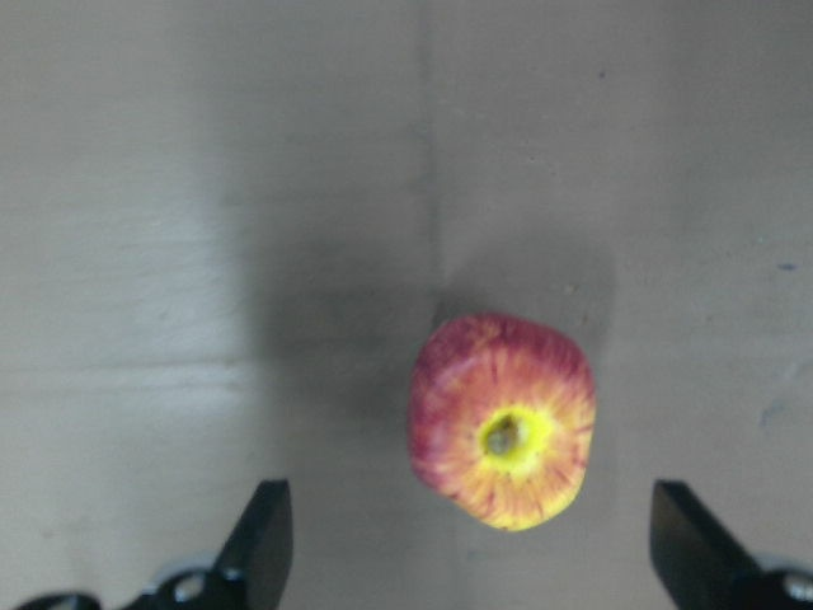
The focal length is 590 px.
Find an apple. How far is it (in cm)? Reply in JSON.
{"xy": [503, 390], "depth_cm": 17.3}
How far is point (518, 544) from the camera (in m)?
0.252
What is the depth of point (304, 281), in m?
0.227
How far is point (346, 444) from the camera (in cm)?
24.3
